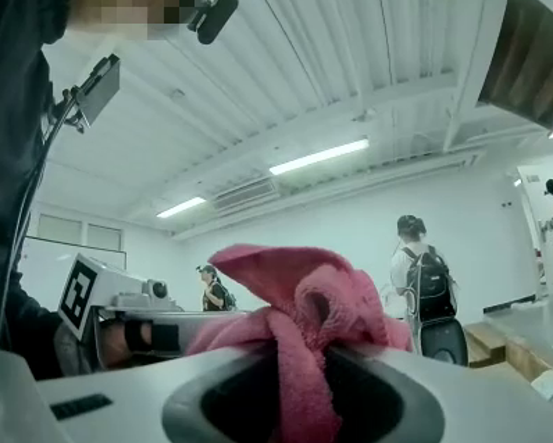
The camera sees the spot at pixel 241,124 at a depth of 7.5 ft.
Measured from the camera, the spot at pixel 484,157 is 7.7 ft away.
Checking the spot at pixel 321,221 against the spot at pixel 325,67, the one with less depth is the spot at pixel 325,67.
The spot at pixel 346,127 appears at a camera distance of 7.7 ft.
